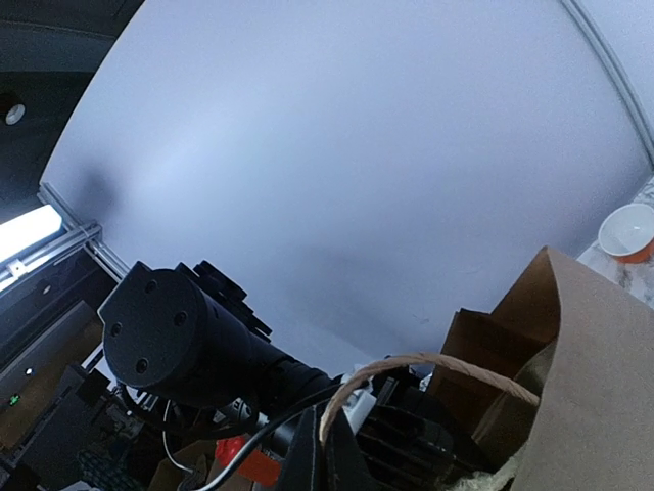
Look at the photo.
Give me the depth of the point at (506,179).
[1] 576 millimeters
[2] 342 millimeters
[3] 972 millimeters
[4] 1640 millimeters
[1]
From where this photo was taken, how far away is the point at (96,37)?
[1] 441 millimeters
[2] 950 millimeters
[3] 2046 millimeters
[3]
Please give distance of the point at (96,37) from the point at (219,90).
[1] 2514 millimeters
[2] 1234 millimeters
[1]
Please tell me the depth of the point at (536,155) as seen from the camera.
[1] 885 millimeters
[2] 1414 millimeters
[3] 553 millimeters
[3]
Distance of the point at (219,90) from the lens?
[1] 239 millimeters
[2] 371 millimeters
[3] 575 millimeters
[3]
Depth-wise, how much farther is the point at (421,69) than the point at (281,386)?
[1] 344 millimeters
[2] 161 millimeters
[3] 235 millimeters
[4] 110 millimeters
[1]
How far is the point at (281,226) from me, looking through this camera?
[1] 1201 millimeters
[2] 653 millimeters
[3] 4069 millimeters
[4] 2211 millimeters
[2]
